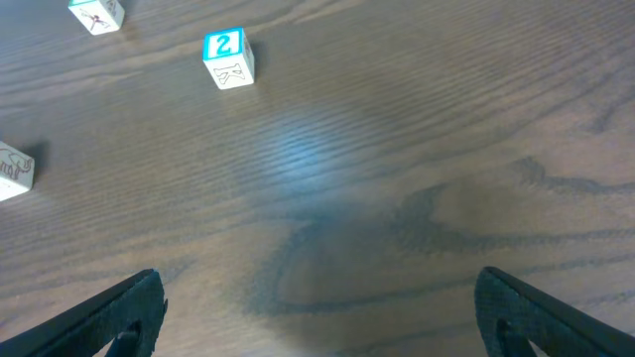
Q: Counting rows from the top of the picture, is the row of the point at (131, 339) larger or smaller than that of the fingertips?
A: larger
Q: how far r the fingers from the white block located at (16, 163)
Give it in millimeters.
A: 258
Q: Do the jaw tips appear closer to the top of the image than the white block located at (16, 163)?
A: no
